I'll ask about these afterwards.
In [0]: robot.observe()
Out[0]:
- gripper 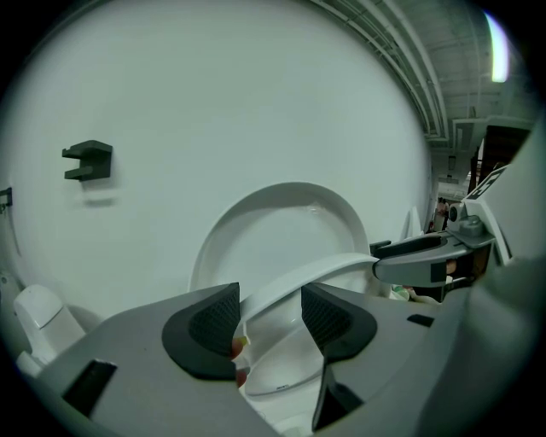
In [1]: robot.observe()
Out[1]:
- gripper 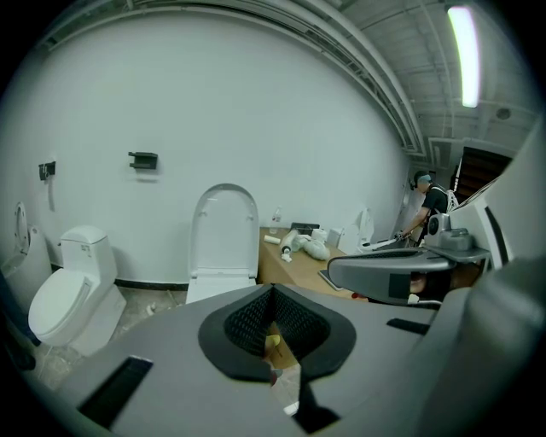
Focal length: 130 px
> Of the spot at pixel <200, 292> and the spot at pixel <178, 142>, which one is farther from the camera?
The spot at pixel <178, 142>
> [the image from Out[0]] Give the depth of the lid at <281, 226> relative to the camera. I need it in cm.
About 20.8 cm
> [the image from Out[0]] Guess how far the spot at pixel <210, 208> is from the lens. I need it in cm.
About 29.1 cm
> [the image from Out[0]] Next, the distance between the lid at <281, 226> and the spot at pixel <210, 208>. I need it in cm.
About 18.7 cm
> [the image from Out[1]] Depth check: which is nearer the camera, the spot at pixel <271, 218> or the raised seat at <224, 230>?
The raised seat at <224, 230>
